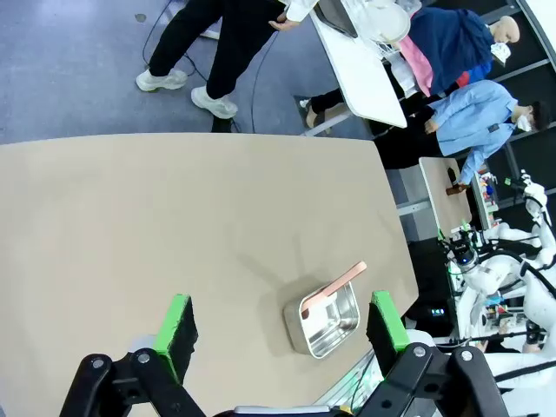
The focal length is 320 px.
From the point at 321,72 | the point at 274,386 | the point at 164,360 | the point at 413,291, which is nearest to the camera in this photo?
the point at 164,360

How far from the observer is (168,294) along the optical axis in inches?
17.90

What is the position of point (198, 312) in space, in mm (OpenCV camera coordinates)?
(-127, 160, 480)

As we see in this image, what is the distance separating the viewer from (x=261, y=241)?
0.61m

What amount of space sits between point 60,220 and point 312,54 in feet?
9.47

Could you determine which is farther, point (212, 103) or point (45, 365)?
point (212, 103)

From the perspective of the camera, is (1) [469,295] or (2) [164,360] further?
(1) [469,295]

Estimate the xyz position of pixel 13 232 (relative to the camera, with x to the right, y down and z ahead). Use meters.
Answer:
(-0.347, 0.025, 0.311)

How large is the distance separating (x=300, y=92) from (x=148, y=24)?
50.53 inches

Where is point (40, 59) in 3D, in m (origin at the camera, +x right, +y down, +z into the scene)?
(-1.116, -0.724, 1.054)

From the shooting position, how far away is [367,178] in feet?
3.19

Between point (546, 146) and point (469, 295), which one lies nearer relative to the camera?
point (469, 295)

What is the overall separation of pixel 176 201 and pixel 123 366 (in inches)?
16.98

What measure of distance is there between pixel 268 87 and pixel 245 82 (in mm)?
213

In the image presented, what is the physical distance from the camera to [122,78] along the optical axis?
4.479 ft

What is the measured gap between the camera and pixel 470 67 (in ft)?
5.25

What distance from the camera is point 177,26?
1.15m

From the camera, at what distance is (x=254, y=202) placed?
0.62 meters

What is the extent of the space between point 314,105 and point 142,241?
213.1 cm

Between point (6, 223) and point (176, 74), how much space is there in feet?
4.62

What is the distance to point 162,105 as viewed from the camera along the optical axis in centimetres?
150.5

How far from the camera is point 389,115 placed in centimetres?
140.0

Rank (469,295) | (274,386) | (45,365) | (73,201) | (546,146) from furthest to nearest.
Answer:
(546,146) > (469,295) > (274,386) > (73,201) > (45,365)
